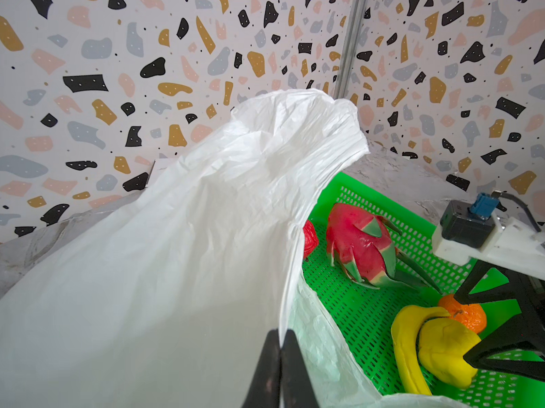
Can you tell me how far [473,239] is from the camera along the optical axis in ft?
0.61

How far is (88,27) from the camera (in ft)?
1.21

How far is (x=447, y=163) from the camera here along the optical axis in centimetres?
63.3

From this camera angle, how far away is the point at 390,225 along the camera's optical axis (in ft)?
1.15

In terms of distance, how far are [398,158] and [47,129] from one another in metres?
0.77

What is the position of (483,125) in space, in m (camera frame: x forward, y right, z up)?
(0.545, 0.524, 0.181)

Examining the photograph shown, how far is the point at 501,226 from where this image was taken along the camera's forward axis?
181 mm

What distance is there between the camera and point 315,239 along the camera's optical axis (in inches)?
14.51

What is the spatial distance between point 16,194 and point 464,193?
93.1cm

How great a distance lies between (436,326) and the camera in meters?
0.28

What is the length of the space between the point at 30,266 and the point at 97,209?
132 millimetres

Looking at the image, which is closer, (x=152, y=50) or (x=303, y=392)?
(x=303, y=392)

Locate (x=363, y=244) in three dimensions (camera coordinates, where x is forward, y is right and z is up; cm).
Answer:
(32.1, 13.3, -5.6)

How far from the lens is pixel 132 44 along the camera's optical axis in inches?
16.09

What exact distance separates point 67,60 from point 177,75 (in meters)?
0.16

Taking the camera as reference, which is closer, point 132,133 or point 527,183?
point 132,133

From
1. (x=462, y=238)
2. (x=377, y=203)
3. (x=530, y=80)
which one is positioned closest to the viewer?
(x=462, y=238)

